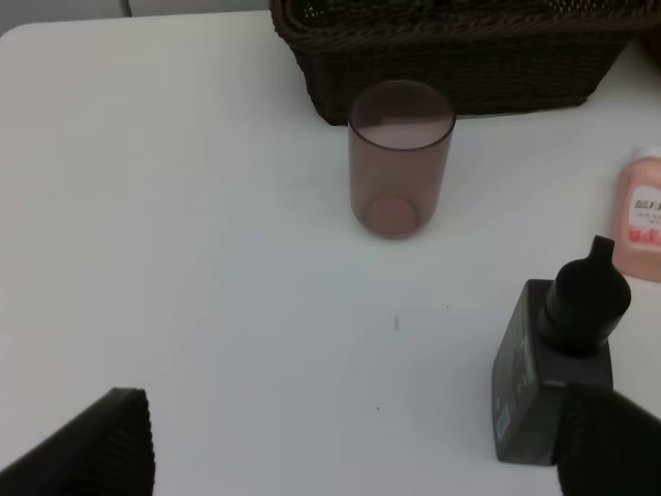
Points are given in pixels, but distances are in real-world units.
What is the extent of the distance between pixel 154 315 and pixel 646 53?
1.599 ft

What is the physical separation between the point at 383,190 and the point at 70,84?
1.080 feet

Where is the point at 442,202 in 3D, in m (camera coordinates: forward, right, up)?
(0.465, 0.079, 0.037)

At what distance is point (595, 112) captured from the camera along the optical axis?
20.79 inches

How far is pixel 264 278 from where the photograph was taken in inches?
16.59

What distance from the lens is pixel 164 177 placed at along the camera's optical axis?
484mm

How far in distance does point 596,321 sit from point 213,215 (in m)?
0.290

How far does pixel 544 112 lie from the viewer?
52.8 centimetres

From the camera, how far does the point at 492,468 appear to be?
13.31 inches

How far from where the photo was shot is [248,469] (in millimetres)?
339

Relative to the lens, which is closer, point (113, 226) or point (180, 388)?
point (180, 388)

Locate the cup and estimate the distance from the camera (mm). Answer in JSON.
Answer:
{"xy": [402, 157], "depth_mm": 368}

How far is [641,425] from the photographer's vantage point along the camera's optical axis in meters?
0.091

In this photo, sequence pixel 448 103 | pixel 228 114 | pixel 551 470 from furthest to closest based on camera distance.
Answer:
pixel 228 114
pixel 448 103
pixel 551 470

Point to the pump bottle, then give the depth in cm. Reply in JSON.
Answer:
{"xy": [558, 362], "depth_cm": 26.8}

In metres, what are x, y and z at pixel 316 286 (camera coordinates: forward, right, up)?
(0.417, -0.013, -0.023)

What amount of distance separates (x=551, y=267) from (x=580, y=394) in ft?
1.101

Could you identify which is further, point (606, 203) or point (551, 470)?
point (606, 203)

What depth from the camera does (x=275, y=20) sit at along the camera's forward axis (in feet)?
1.463
